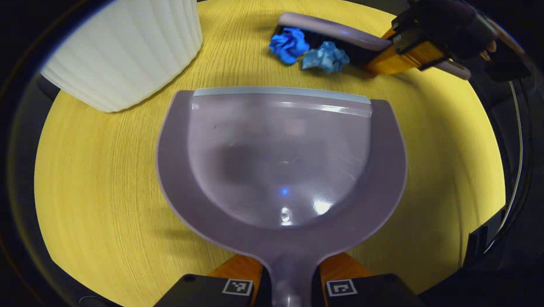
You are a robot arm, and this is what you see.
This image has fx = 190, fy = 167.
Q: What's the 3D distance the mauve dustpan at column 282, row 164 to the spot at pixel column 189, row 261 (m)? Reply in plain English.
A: From the mauve dustpan at column 282, row 164 to the spot at pixel column 189, row 261 it is 0.124 m.
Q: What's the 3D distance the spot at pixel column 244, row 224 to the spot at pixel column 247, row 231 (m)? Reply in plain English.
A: From the spot at pixel column 244, row 224 to the spot at pixel column 247, row 231 it is 0.009 m.
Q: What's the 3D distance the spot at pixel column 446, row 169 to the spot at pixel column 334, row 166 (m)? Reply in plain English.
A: From the spot at pixel column 446, row 169 to the spot at pixel column 334, row 166 it is 0.187 m.
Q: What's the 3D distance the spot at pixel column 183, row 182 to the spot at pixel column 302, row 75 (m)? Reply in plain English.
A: From the spot at pixel column 183, row 182 to the spot at pixel column 302, row 75 it is 0.168 m.
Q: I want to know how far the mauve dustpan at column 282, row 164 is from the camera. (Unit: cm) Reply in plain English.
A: The range from the camera to the mauve dustpan at column 282, row 164 is 14.7 cm.
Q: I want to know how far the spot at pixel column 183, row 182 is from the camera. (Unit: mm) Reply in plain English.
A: The distance from the camera to the spot at pixel column 183, row 182 is 128 mm.
